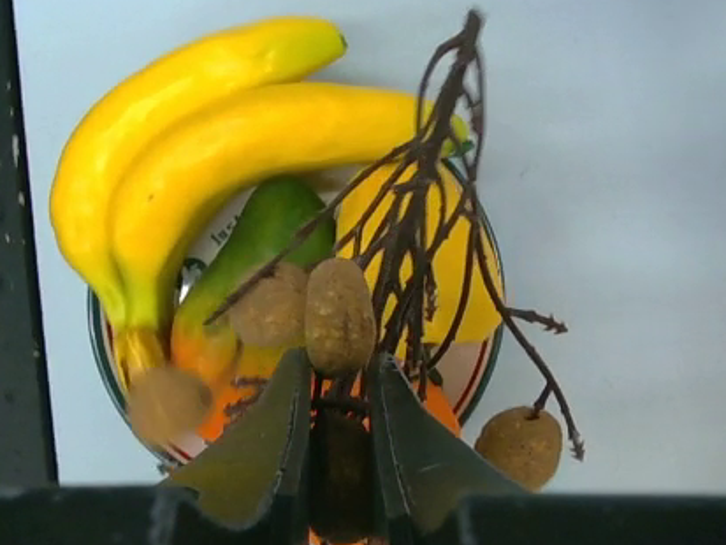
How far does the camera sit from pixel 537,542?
Maybe 3.9 cm.
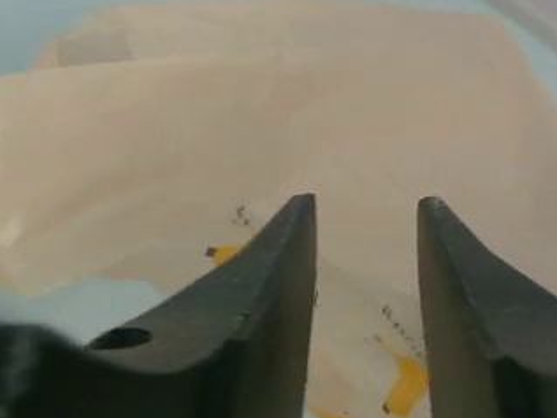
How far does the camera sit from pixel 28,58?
Maybe 54.6 cm.
